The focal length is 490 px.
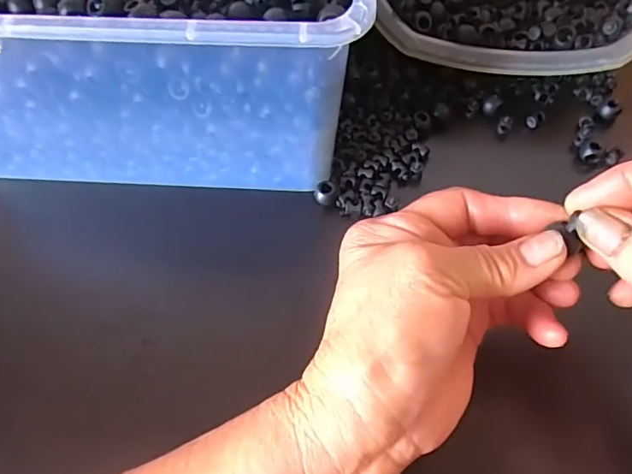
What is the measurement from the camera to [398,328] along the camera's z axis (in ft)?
0.57

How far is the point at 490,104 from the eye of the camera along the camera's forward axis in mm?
345

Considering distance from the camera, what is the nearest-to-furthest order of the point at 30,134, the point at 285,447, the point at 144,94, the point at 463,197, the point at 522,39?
1. the point at 285,447
2. the point at 463,197
3. the point at 144,94
4. the point at 30,134
5. the point at 522,39

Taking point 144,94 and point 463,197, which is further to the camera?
point 144,94

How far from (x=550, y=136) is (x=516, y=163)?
0.03 m

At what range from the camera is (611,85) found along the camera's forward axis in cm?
35.4

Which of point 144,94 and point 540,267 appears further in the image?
point 144,94

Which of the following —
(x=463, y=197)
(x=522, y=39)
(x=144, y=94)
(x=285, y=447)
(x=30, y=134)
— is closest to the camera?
(x=285, y=447)

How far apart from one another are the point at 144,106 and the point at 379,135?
0.16m

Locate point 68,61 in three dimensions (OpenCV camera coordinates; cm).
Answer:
(-11.4, -8.1, 23.3)

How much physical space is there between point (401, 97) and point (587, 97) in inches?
5.32

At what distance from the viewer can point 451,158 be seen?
0.35 meters

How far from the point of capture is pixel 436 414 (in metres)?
0.18

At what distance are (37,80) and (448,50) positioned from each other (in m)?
0.24

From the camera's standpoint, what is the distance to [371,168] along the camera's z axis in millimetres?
327

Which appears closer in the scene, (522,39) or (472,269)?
(472,269)

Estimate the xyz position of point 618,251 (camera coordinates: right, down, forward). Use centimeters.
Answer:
(11.3, 0.6, 17.9)

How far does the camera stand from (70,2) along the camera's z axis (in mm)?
262

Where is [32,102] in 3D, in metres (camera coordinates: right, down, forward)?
(-0.147, -0.070, 0.264)

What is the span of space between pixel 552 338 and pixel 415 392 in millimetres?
69

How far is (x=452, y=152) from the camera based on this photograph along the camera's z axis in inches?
13.68

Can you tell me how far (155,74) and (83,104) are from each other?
50mm

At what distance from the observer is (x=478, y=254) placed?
0.632 ft
